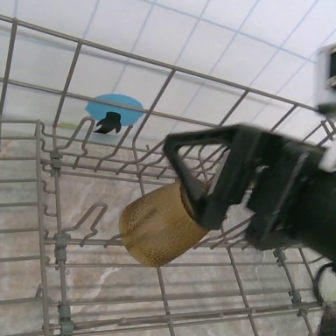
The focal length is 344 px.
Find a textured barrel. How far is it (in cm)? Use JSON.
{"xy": [159, 226], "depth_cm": 30.9}
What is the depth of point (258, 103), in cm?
57.5
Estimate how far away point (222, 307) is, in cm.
43.7
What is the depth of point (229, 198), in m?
0.198
